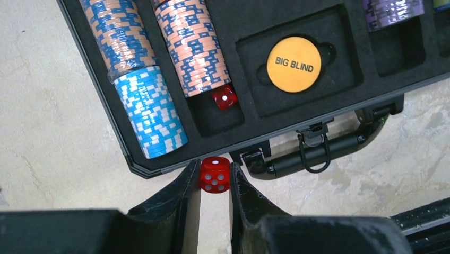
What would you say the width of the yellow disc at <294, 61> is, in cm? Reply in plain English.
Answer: The width across the yellow disc at <294, 61> works out to 4.8 centimeters.
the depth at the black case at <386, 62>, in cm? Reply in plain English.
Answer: In this image, the depth of the black case at <386, 62> is roughly 20.6 centimeters.
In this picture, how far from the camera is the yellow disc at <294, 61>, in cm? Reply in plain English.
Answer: From the lens, the yellow disc at <294, 61> is about 20.1 centimeters away.
